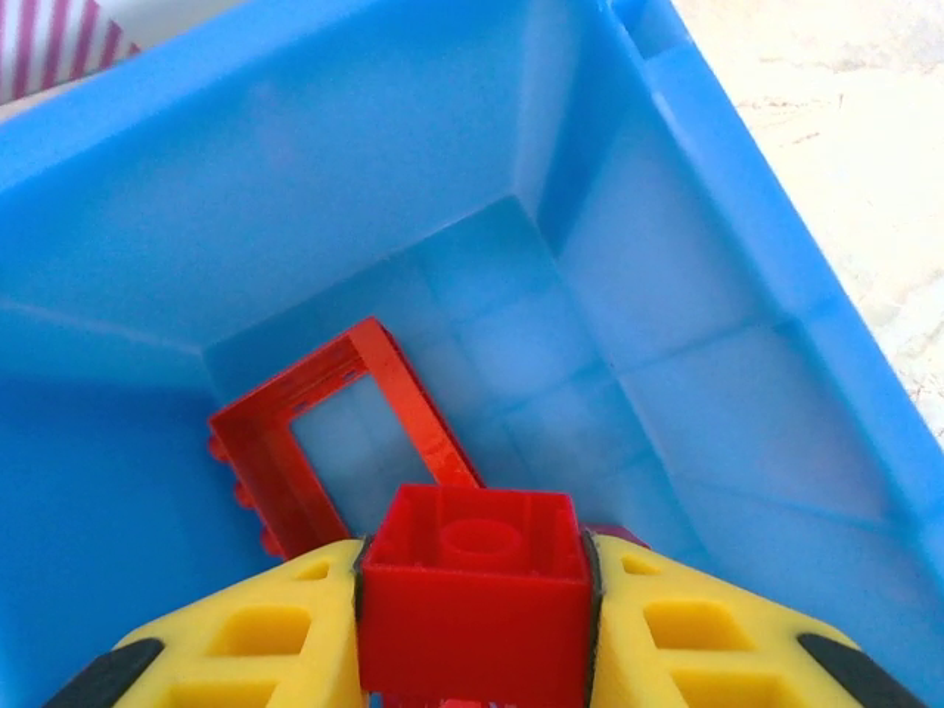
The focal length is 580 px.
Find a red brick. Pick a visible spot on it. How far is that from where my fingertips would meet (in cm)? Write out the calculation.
Where the fingertips would meet: at (474, 574), depth ≈ 9.3 cm
Red brick: at (472, 627), depth ≈ 7.4 cm
Forward = object depth − fingertip depth = 7.4 − 9.3 = -1.9 cm
Right of the fingertips ≈ -0.1 cm
Down from the fingertips ≈ 0.0 cm
Straight-line distance = √(forward² + right² + down²) = √((-1.9)² + (-0.1)² + 0.0²) = 1.9 cm
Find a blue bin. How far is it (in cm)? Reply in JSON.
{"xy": [708, 295], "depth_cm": 11.2}
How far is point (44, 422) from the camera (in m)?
0.12
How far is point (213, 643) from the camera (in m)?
0.06
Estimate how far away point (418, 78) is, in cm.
11.5
